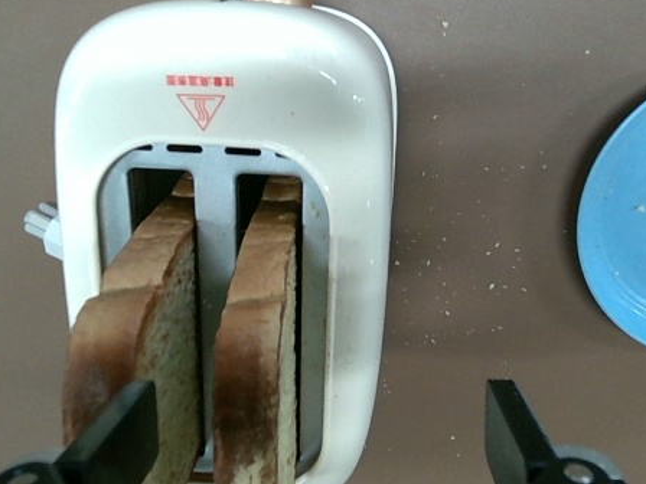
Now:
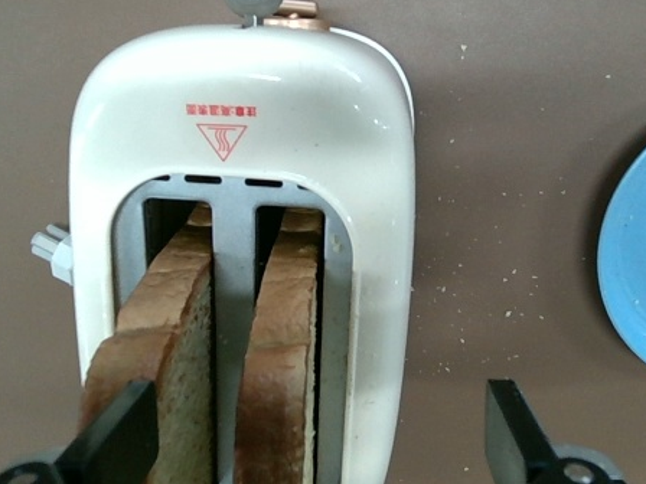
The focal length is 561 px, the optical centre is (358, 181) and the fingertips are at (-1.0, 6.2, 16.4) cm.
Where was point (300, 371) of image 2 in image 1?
[275, 325]
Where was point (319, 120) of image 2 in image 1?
[294, 89]
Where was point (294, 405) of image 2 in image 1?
[269, 356]
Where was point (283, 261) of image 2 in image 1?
[262, 226]
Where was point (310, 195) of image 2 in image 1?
[288, 162]
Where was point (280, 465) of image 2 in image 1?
[255, 412]
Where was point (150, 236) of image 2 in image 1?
[136, 206]
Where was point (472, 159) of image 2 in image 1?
[454, 134]
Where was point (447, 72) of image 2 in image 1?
[429, 49]
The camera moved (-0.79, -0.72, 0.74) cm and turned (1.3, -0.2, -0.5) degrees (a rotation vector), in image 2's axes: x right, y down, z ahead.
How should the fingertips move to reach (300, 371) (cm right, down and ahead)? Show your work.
In image 1: (275, 325)
Lens distortion: small
Without the rotation = (275, 325) rotated by (-1.3, 0.2, 0.5) degrees = (275, 338)
Disparity in y = 338 - 371 = -33 px
Pixels from centre = 338 - 181 = 157 px
Depth = (focal length * move down - pixels from centre * move ahead) / disparity = (561 * (-0.72) - 157 * 0.74) / (-33) = (-403.92 - 116.18) / (-33) = -520.1 / (-33) = 15.8 cm
Right of the camera = (x - centre x) * depth / focal length = (300 - 358) * 15.8 / 561 = -1.6 cm
Down from the camera = (y - centre y) * depth / focal length = (371 - 181) * 15.8 / 561 = 5.4 cm
From the fingertips = (right, down, depth) - fingertips = (-1.6, 5.4, 15.8) - (-1.0, 6.2, 16.4) = (-0.6, -0.8, -0.6) cm
Would the fingertips close on that exact spot? yes
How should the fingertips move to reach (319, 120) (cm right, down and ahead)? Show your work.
In image 1: (294, 89)
Lens distortion: small
Without the rotation = (294, 89) rotated by (-1.3, 0.2, 0.5) degrees = (297, 102)
Disparity in x = 297 - 319 = -22 px
Pixels from centre = 297 - 358 = -61 px
Depth = (focal length * move right - pixels from centre * move ahead) / disparity = (561 * (-0.79) - (-61) * 0.74) / (-22) = (-443.19 - (-45.14)) / (-22) = -398.05 / (-22) = 18.1 cm
Right of the camera = (x - centre x) * depth / focal length = (319 - 358) * 18.1 / 561 = -1.3 cm
Down from the camera = (y - centre y) * depth / focal length = (120 - 181) * 18.1 / 561 = -2.0 cm
From the fingertips = (right, down, depth) - fingertips = (-1.3, -2.0, 18.1) - (-1.0, 6.2, 16.4) = (-0.3, -8.2, 1.7) cm
Would the fingertips close on that exact spot? no
